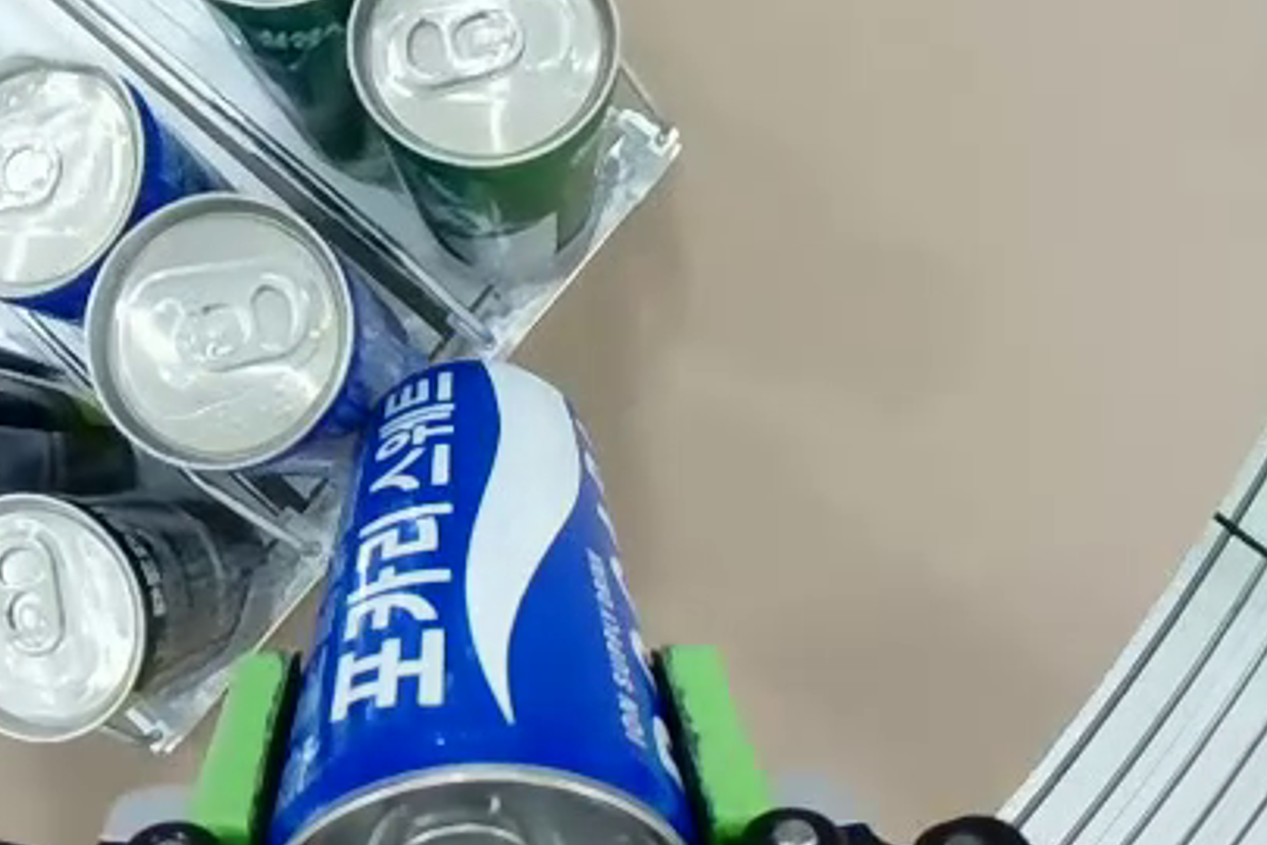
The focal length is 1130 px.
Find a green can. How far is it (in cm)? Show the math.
Pixel: (483, 32)
Endpoints: (355, 72), (605, 112)
Size in the image = √((605 - 355)² + (112 - 72)²) = 253 px
Actual size ≈ 4.8 cm
Depth = focal length × actual size / size in the image = 1130 × 4.8 / 253 = 21.4 cm
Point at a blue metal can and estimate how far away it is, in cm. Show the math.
Pixel: (245, 352)
Endpoints: (139, 442), (330, 251)
Size in the image = √((330 - 139)² + (442 - 251)²) = 270 px
Actual size ≈ 5.0 cm
Depth = focal length × actual size / size in the image = 1130 × 5.0 / 270 = 20.9 cm
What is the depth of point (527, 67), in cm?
20.8
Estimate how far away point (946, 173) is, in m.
0.34
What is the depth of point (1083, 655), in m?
0.33
